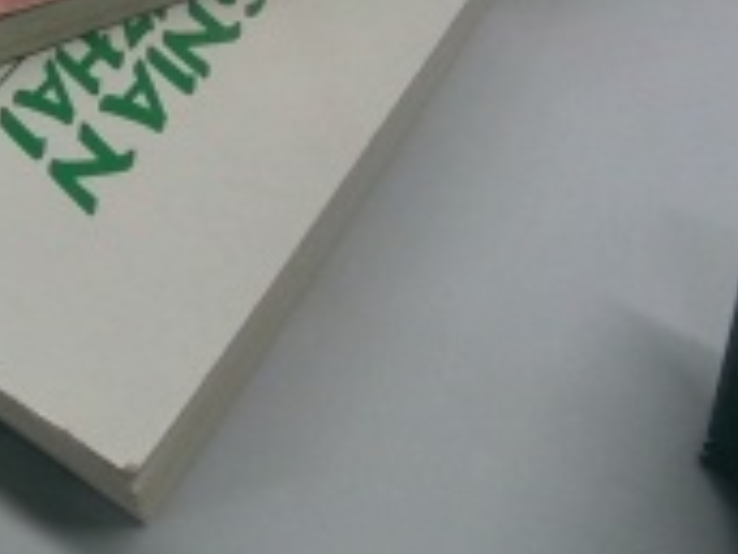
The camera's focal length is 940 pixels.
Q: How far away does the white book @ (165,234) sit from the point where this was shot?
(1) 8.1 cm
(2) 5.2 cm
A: 1
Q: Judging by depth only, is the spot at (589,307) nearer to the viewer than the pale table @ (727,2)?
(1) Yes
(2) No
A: 1
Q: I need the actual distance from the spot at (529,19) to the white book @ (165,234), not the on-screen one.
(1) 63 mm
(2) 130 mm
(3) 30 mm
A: 1
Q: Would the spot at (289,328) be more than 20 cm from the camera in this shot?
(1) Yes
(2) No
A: 2
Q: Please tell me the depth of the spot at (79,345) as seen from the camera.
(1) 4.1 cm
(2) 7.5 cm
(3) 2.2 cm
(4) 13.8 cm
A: 2
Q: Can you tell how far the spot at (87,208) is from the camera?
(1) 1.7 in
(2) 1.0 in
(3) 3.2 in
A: 3
